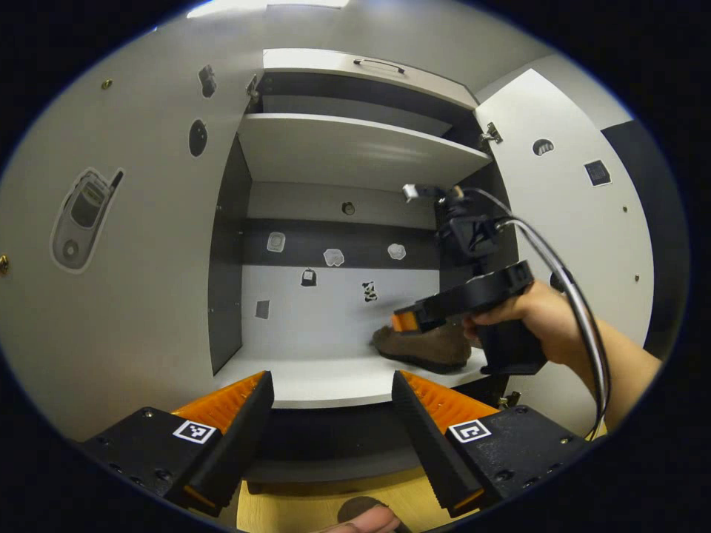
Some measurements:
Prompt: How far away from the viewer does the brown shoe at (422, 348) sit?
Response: The brown shoe at (422, 348) is at a depth of 33.9 centimeters.

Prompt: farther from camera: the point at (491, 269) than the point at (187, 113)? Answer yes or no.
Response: Yes

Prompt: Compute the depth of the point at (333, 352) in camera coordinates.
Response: The distance between the lens and the point at (333, 352) is 47.7 centimeters.

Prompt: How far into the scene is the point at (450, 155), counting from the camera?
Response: The point at (450, 155) appears at a camera distance of 38.4 centimeters.

